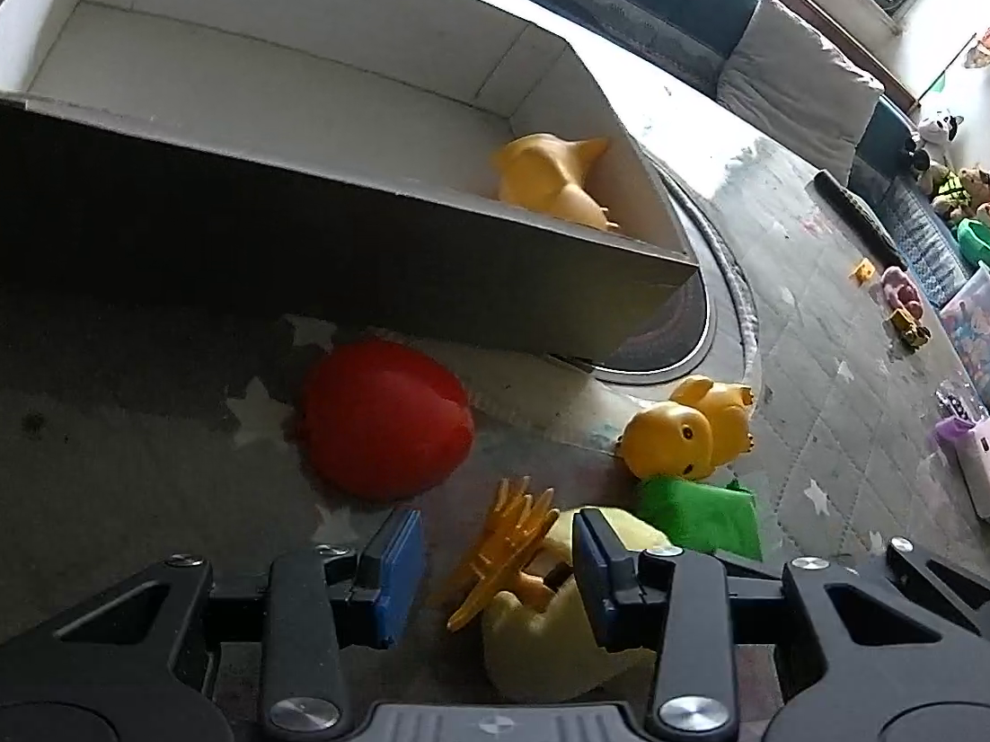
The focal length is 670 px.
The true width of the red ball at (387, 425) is 55 millimetres.
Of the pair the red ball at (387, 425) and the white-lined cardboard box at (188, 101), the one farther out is the white-lined cardboard box.
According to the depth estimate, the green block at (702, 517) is 239 millimetres from the camera.
